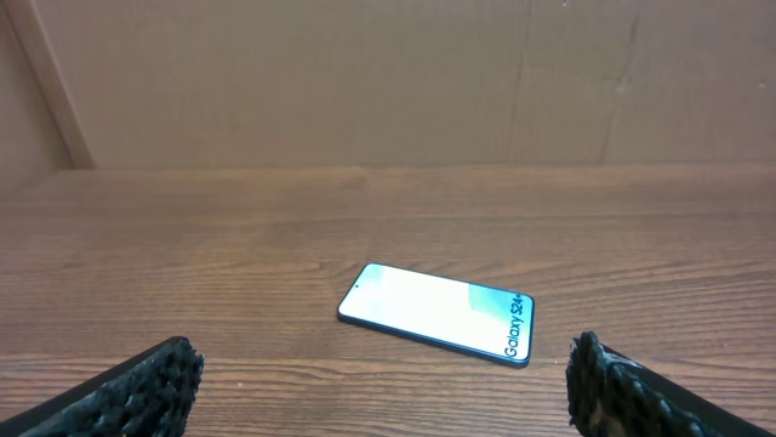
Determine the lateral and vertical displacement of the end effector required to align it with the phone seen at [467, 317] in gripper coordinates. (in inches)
2.5in right, 5.6in down

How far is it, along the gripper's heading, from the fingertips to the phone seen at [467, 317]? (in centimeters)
approx. 18.3cm

